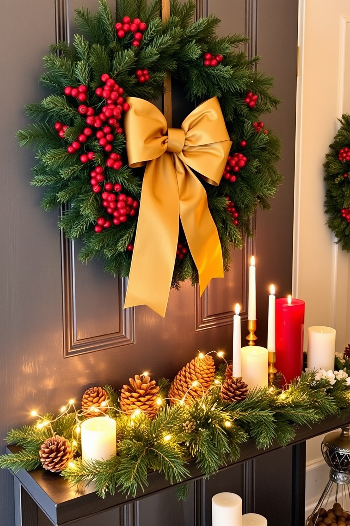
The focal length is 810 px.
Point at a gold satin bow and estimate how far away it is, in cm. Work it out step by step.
Pixel: (174, 196)
Edge pixels: (163, 316), (199, 104)
Apparent size = √((199 - 163)² + (316 - 104)²) = 215 px
True size ≈ 38.8 cm
Depth = focal length × true size / apparent size = 810 × 38.8 / 215 = 146.2 cm
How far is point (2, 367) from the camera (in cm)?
142.3
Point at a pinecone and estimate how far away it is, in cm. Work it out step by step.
Pixel: (192, 376)
Edge pixels: (170, 404), (212, 359)
Apparent size = √((212 - 170)² + (404 - 359)²) = 62 px
True size ≈ 11.9 cm
Depth = focal length × true size / apparent size = 810 × 11.9 / 62 = 155.5 cm
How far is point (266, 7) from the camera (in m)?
1.687
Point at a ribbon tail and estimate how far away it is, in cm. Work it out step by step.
Pixel: (155, 237)
Edge pixels: (149, 307), (164, 153)
Apparent size = √((164 - 149)² + (307 - 153)²) = 155 px
True size ≈ 27.5 cm
Depth = focal length × true size / apparent size = 810 × 27.5 / 155 = 143.7 cm
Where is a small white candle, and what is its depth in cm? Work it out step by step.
Pixel: (236, 343)
Edge pixels: (236, 378), (237, 303)
Apparent size = √((237 - 236)² + (378 - 303)²) = 75 px
True size ≈ 14.1 cm
Depth = focal length × true size / apparent size = 810 × 14.1 / 75 = 152.3 cm
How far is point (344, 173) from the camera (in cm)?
188.6
